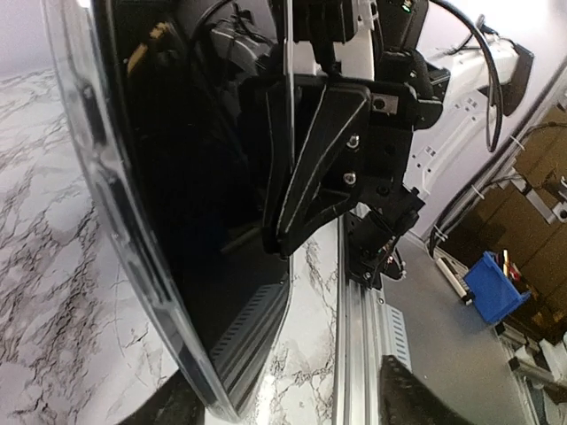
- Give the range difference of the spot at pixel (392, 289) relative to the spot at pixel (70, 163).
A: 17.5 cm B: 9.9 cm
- A
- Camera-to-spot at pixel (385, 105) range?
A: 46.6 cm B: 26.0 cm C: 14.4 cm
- C
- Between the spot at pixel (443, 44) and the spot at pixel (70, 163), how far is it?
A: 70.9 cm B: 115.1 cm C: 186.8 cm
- A
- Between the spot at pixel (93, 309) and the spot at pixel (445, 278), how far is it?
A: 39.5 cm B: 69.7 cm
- B
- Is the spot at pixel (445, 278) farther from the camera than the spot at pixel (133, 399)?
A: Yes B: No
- A
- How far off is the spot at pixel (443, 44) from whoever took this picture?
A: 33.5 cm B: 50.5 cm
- B
